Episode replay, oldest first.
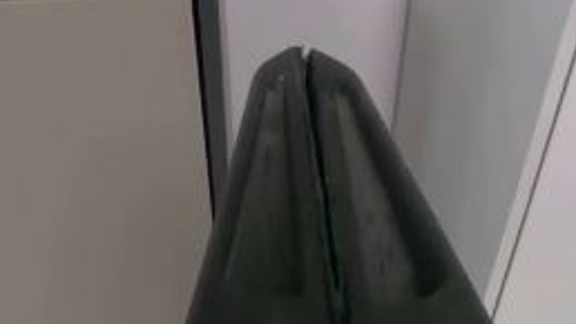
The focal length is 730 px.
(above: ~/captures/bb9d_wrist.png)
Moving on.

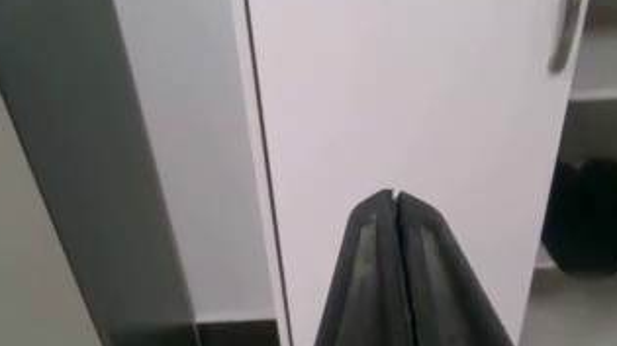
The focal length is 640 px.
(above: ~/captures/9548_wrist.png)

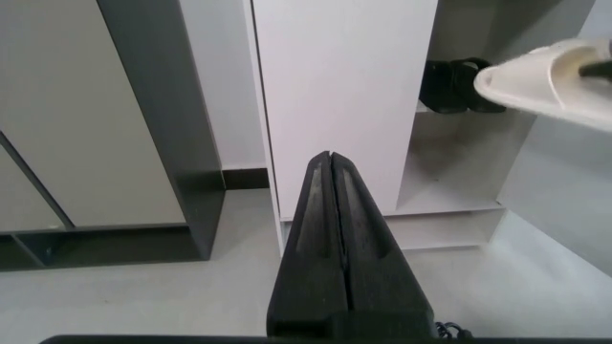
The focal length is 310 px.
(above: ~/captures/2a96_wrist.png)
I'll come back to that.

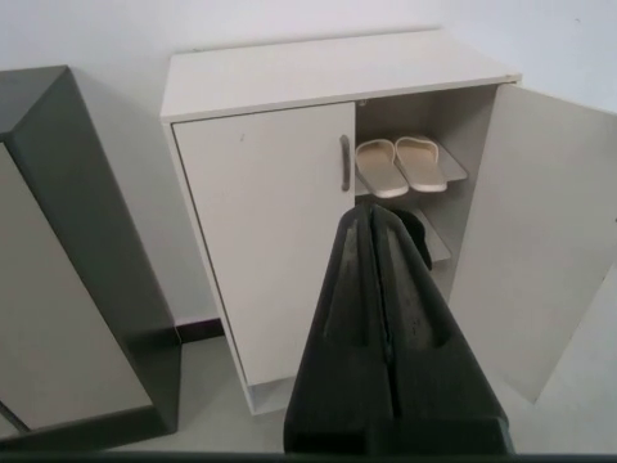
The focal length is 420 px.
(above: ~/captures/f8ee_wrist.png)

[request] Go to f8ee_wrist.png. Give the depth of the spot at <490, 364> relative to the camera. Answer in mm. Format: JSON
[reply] {"answer_mm": 840}
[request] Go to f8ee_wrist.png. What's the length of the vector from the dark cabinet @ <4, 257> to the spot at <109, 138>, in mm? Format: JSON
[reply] {"answer_mm": 297}
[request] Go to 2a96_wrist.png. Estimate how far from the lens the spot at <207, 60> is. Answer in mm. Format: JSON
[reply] {"answer_mm": 717}
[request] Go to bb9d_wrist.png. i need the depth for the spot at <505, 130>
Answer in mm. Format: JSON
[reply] {"answer_mm": 468}
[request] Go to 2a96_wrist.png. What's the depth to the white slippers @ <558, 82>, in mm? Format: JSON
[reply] {"answer_mm": 297}
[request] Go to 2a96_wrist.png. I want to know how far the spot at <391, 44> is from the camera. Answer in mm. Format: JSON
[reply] {"answer_mm": 443}
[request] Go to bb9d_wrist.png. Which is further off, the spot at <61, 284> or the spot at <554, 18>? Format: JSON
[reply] {"answer": "spot at <61, 284>"}
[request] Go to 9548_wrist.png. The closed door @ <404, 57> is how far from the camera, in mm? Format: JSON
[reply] {"answer_mm": 490}
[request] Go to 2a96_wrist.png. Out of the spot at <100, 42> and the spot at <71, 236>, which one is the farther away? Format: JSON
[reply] {"answer": "spot at <71, 236>"}
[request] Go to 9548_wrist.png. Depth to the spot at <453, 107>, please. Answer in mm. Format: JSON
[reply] {"answer_mm": 512}
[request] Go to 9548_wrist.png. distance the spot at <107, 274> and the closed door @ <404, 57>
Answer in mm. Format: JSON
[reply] {"answer_mm": 382}
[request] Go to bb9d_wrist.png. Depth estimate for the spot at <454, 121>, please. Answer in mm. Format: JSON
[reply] {"answer_mm": 565}
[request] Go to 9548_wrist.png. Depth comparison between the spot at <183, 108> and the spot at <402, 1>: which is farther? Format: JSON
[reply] {"answer": "spot at <183, 108>"}
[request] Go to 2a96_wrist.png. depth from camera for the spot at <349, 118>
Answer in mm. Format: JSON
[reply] {"answer_mm": 516}
